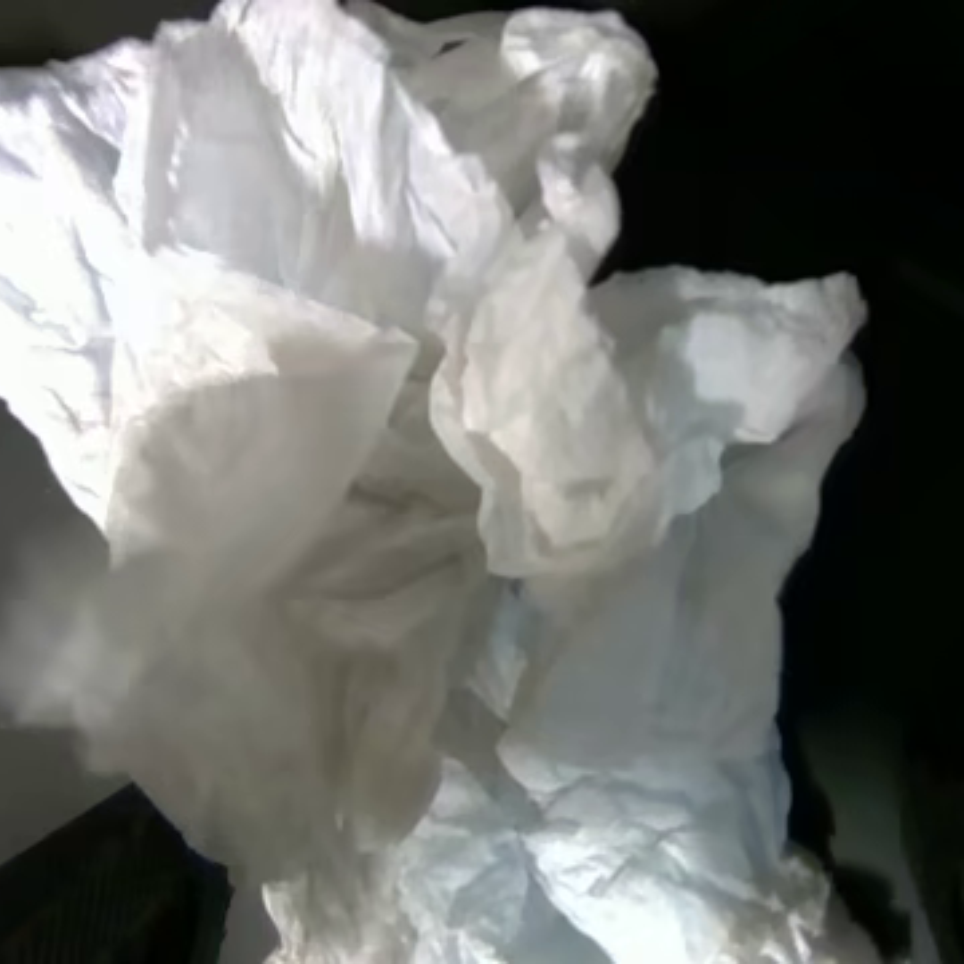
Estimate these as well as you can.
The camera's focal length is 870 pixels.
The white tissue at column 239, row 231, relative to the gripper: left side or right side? Left!
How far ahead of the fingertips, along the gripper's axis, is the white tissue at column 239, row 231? Looks like 1.3 centimeters.
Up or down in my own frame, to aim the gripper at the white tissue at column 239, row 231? It's up.
